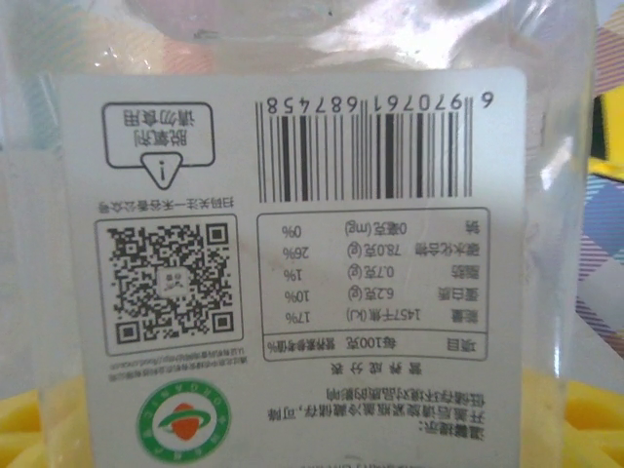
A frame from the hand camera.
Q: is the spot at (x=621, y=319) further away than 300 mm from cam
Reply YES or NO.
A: YES.
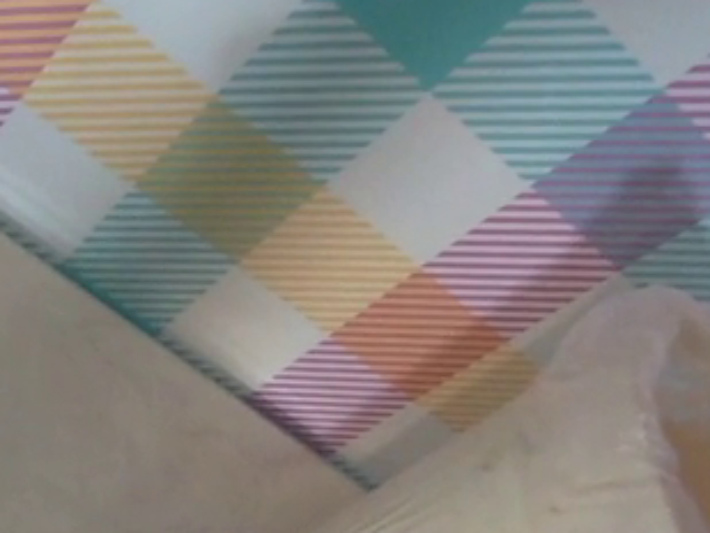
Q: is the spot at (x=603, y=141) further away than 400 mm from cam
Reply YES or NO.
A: YES.
